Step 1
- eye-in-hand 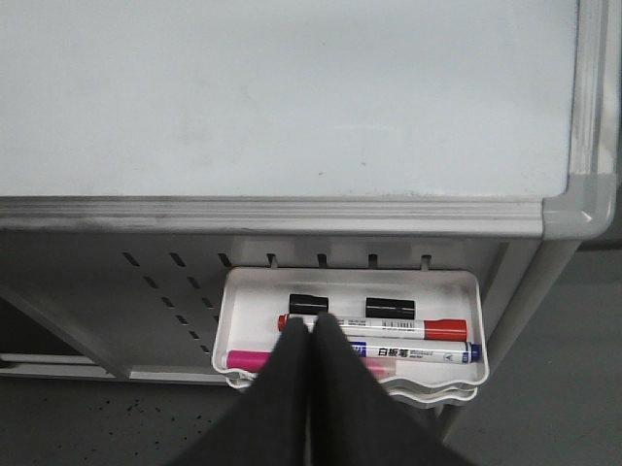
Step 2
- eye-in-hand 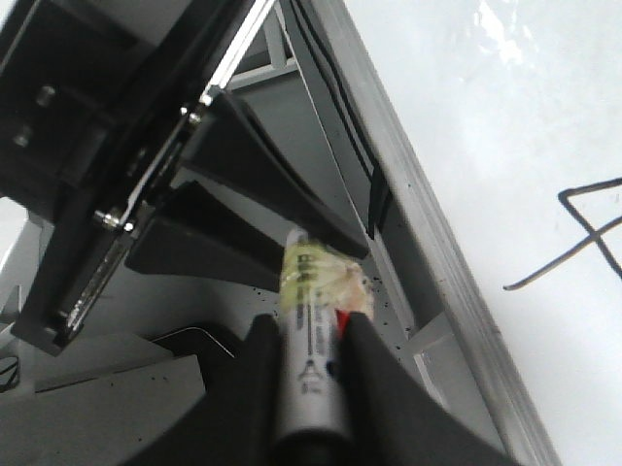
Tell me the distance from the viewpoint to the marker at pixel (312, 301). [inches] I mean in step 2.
4.4 inches
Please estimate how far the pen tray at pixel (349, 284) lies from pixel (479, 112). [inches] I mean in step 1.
8.2 inches
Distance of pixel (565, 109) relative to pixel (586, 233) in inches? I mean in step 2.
2.1 inches
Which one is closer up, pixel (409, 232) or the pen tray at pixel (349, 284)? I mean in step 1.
pixel (409, 232)
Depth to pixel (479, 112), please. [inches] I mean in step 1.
8.9 inches
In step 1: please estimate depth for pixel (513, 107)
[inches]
8.8 inches
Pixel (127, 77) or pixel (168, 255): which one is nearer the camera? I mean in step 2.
pixel (127, 77)
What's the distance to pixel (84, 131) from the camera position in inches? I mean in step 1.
9.8 inches
